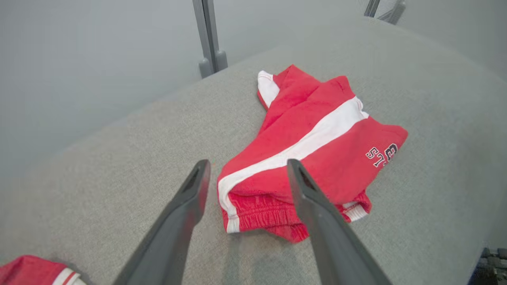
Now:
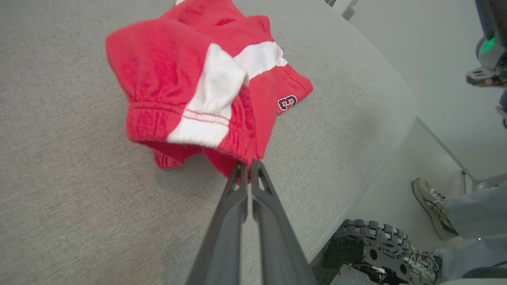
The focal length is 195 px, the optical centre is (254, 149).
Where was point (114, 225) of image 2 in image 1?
out of view
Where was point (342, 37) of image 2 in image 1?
[414, 56]
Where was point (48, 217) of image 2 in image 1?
out of view
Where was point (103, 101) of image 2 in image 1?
hidden
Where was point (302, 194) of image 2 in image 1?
[428, 254]
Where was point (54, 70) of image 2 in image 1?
hidden
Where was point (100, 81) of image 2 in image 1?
hidden
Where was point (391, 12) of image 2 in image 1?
out of view
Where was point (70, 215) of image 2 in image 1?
out of view
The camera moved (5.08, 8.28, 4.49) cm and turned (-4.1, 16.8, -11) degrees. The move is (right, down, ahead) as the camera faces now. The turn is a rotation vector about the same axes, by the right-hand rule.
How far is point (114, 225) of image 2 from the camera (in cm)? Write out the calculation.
Match in image 1: out of view, so can't triangulate
Depth by eye ≈ 14.6 cm
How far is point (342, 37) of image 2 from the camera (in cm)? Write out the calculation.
Match in image 1: (414, 56)
Lens distortion: too large to triangulate
Depth by eye ≈ 44.9 cm
